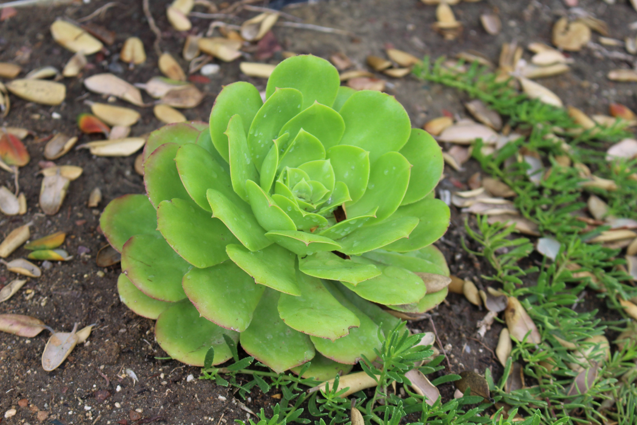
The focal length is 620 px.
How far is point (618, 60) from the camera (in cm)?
63.8
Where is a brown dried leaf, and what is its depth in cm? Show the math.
Position in the image: (520, 322)
Endpoints: (508, 299), (534, 343)
Size in pixels = sqrt((534 - 508)^2 + (343 - 299)^2) = 51 px
Real size: about 3.5 cm
Depth = focal length * real size / size in pixels = 620 * 3.5 / 51 = 42.5 cm
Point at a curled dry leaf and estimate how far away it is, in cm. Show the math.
Position in the image: (115, 146)
Endpoints: (78, 146), (145, 142)
Size in pixels = sqrt((145 - 78)^2 + (146 - 142)^2) = 67 px
Real size: about 5.0 cm
Depth = focal length * real size / size in pixels = 620 * 5.0 / 67 = 46.3 cm
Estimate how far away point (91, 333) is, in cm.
37.7
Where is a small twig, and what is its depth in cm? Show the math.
Position in the image: (315, 28)
Endpoints: (276, 23), (353, 34)
Size in pixels = sqrt((353 - 276)^2 + (34 - 23)^2) = 78 px
Real size: about 7.4 cm
Depth = focal length * real size / size in pixels = 620 * 7.4 / 78 = 58.8 cm
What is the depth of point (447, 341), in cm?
41.4
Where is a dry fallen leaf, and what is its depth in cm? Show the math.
Position in the image: (74, 38)
Endpoints: (51, 26), (100, 50)
Size in pixels = sqrt((100 - 51)^2 + (50 - 26)^2) = 55 px
Real size: about 4.6 cm
Depth = focal length * real size / size in pixels = 620 * 4.6 / 55 = 51.9 cm
